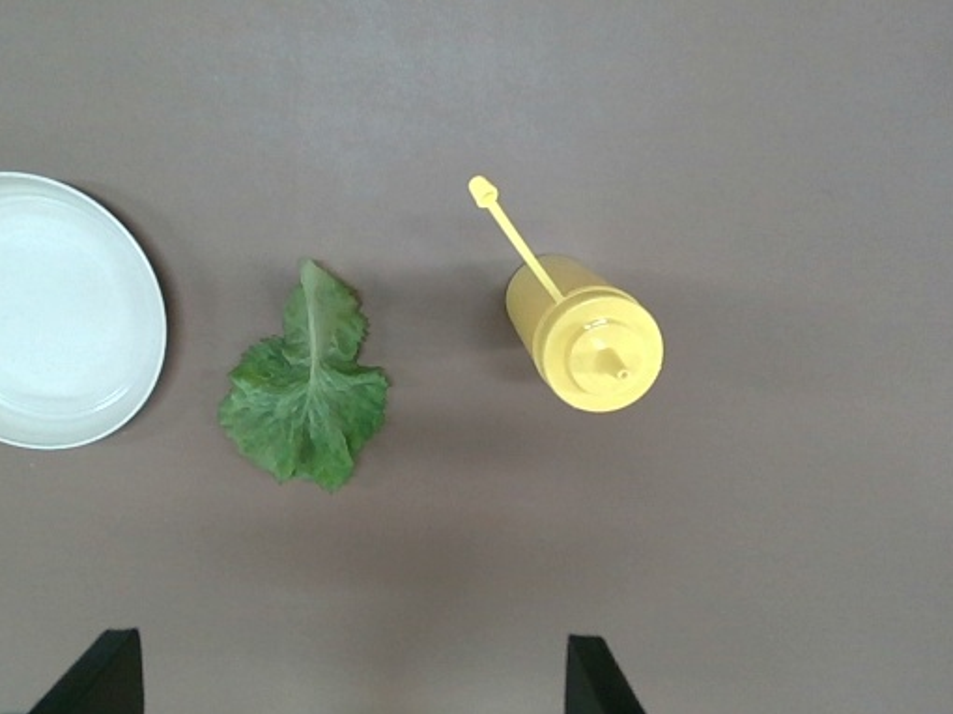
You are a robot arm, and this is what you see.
### Suppose someone at the camera is told the yellow squeeze bottle seen at (593, 341) is rightward of the leaf. Were they told the truth?
Yes.

### Which of the leaf or the yellow squeeze bottle seen at (593, 341) could a straight wire from the camera reach using the shorter length?
The yellow squeeze bottle.

### In which direction, rightward or leftward from the camera, would a sideways sweep of the leaf bring it into contact with the yellow squeeze bottle seen at (593, 341)?
Rightward.

